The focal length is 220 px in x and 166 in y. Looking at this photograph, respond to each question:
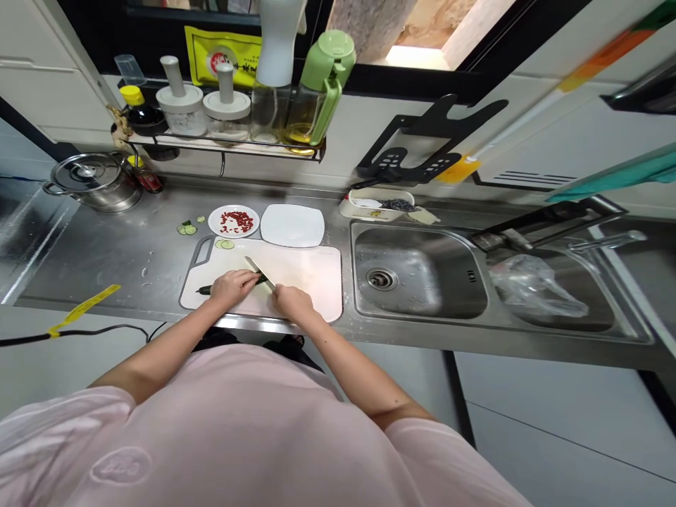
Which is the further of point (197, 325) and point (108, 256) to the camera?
point (108, 256)

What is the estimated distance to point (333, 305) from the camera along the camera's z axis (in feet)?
1.909

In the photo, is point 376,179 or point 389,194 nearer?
point 376,179

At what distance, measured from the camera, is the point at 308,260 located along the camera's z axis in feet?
2.022

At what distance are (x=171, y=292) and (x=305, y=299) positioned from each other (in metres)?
0.329

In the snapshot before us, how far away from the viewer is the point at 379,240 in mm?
884

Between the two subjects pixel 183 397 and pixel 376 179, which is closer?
pixel 183 397

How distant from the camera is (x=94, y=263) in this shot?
410 mm

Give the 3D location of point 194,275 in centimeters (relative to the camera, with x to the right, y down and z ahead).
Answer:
(-34.2, 7.5, 47.9)

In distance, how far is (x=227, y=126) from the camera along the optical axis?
1.193ft

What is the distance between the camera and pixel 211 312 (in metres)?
0.389

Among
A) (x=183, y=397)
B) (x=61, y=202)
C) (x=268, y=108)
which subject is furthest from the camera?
(x=61, y=202)

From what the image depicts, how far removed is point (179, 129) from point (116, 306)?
0.537 m

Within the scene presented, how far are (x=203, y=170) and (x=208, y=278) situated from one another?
409 millimetres

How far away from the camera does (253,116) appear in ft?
1.173

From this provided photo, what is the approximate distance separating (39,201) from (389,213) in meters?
1.037

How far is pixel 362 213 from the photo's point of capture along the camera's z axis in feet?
2.363

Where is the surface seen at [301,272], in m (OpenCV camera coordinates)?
(-0.092, 0.066, 0.594)

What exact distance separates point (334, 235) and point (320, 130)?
387 millimetres

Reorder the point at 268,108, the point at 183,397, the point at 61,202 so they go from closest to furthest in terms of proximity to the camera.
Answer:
the point at 183,397, the point at 268,108, the point at 61,202

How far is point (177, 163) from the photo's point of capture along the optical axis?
0.509m

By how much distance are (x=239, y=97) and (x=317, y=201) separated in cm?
41.2

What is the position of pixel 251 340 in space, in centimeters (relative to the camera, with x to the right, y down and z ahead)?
(-39.3, 55.5, 101.8)
